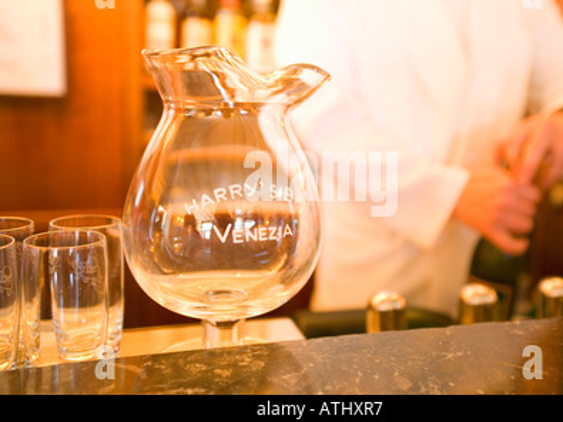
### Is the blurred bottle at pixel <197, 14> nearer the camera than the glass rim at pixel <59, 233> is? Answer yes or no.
No.

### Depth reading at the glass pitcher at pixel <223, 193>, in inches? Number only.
27.8

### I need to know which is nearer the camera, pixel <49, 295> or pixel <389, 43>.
pixel <49, 295>

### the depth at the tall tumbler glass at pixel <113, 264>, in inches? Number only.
29.8

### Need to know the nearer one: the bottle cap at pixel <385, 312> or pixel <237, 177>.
pixel <237, 177>

